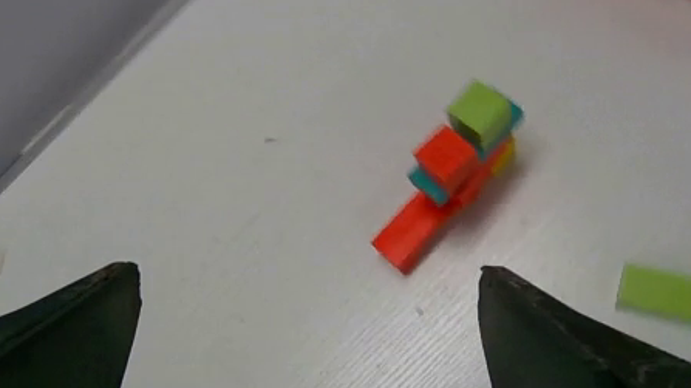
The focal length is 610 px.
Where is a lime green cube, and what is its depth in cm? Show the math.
Pixel: (481, 110)
Edge pixels: (460, 134), (502, 92)
Apparent size = √((502 - 460)² + (134 - 92)²) = 59 px
Real size ≈ 3.2 cm
Distance from the camera = focal length · real size / apparent size = 610 · 3.2 / 59 = 33.1 cm
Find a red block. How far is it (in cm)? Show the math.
Pixel: (447, 156)
Edge pixels: (429, 139), (466, 176)
Apparent size = √((466 - 429)² + (176 - 139)²) = 52 px
Real size ≈ 3.1 cm
Distance from the camera = focal length · real size / apparent size = 610 · 3.1 / 52 = 36.4 cm
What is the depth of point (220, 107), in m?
0.497
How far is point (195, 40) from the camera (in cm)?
52.8
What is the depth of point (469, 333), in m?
0.383
